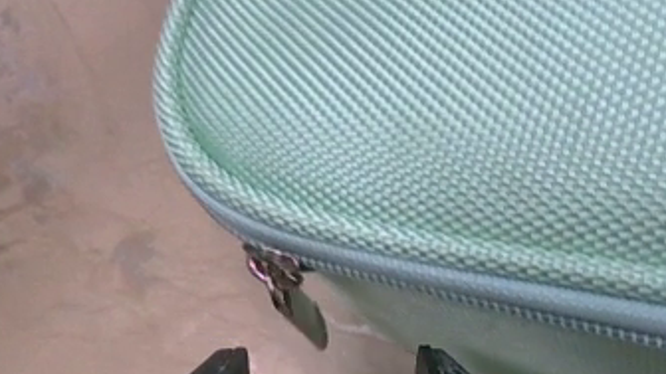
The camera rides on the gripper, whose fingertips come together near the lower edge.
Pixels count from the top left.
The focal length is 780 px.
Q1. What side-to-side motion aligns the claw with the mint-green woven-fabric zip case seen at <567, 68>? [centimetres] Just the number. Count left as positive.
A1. -3.6

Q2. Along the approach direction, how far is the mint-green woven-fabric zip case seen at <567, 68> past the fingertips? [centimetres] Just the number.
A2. 1.7

